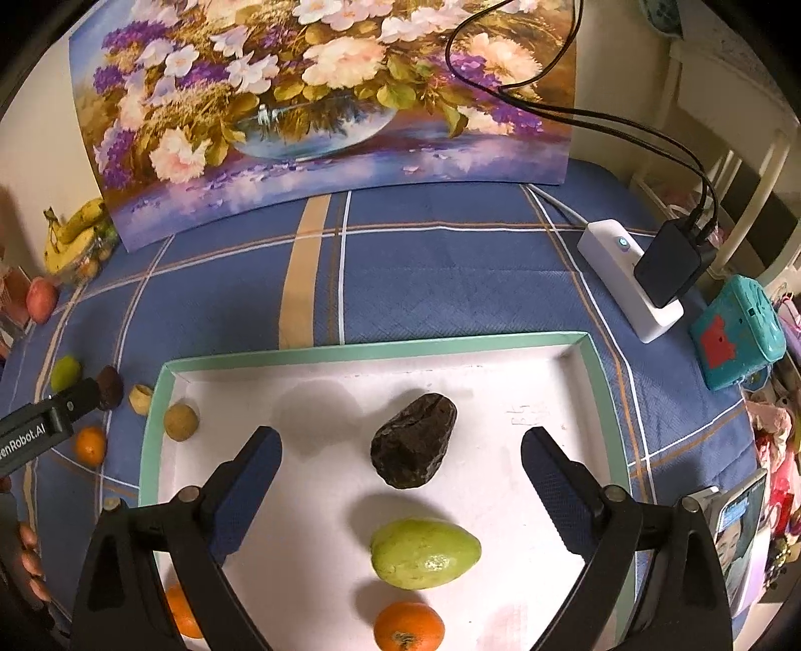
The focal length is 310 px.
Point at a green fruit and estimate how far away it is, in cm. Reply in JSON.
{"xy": [426, 553], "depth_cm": 11.2}
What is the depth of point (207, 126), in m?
0.211
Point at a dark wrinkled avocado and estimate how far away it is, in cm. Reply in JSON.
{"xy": [413, 440], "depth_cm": 14.2}
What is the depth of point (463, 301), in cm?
21.4
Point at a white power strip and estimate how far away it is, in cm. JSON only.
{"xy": [630, 281], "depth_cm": 19.4}
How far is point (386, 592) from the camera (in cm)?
12.7
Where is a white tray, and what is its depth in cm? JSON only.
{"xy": [379, 346], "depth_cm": 17.2}
